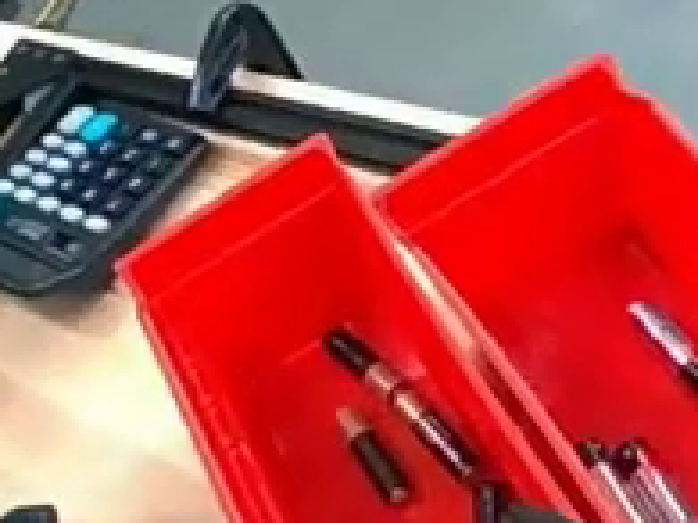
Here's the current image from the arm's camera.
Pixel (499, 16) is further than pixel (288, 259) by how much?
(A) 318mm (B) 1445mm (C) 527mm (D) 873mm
B
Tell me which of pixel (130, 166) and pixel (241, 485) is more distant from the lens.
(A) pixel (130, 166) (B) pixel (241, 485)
A
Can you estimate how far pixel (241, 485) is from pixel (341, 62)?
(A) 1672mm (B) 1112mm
A
